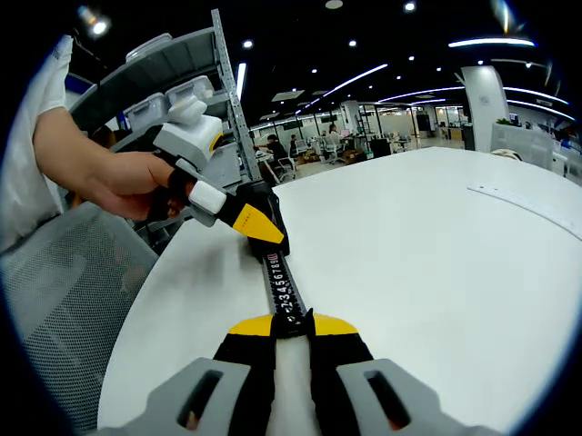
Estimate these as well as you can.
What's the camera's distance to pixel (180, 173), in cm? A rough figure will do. approximately 16 cm
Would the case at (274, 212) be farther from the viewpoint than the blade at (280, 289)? yes
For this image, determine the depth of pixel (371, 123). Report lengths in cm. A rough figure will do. approximately 496 cm
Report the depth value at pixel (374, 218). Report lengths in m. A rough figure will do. approximately 0.24 m
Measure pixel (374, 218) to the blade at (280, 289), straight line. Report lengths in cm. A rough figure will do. approximately 17 cm
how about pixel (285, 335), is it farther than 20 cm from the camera no
